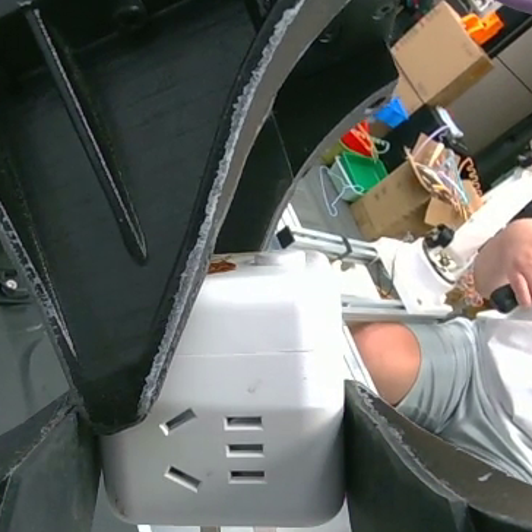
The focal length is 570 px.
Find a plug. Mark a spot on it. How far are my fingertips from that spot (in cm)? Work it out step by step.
Where the fingertips would meet: at (220, 393), depth ≈ 14.9 cm
Plug: at (231, 407), depth ≈ 11.8 cm
Ahead = object depth - fingertip depth = 11.8 - 14.9 = -3.1 cm
Right of the fingertips ≈ 0.2 cm
Down from the fingertips ≈ -0.1 cm
Total distance = sqrt(ahead^2 + right^2 + down^2) = sqrt((-3.1)^2 + 0.2^2 + (-0.1)^2) = 3.1 cm
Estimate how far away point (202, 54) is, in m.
0.105
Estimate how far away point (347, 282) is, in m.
0.969
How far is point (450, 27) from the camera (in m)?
3.853
